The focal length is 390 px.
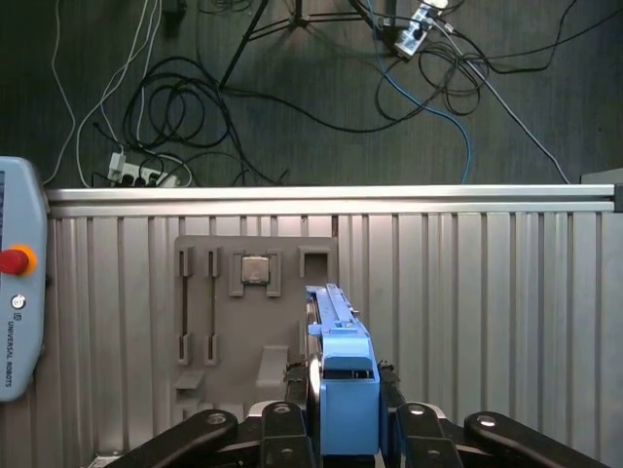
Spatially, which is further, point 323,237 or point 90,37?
point 90,37

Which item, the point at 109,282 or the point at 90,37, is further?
the point at 90,37

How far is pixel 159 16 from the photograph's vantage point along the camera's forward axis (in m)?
1.30

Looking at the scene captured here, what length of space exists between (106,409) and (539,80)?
157.4 centimetres

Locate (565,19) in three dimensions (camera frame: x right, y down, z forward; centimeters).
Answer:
(89.2, -76.9, 134.0)

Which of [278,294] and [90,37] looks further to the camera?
[90,37]

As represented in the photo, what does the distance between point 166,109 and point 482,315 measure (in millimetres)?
1211

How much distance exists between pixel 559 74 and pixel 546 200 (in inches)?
44.87

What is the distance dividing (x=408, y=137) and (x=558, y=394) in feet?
3.27

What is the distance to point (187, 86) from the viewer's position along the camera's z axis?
1.31 meters

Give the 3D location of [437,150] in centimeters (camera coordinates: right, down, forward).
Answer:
(44.1, -30.9, 134.5)

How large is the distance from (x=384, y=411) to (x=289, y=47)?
1.39 m

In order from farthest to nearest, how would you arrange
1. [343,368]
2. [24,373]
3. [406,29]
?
[406,29] → [24,373] → [343,368]

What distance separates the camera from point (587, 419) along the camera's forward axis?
0.52m

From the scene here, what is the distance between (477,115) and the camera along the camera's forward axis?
134.3cm

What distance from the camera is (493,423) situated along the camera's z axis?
0.342 ft

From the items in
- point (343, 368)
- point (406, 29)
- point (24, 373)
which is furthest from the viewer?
point (406, 29)

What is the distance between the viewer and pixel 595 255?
1.679 feet

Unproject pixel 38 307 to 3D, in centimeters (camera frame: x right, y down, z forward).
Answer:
(-32.7, 8.2, 45.6)

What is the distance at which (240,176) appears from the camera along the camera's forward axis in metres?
1.32

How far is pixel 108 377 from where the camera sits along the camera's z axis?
497 millimetres

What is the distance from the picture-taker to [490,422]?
10.5 centimetres

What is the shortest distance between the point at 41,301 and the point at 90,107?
1095 mm
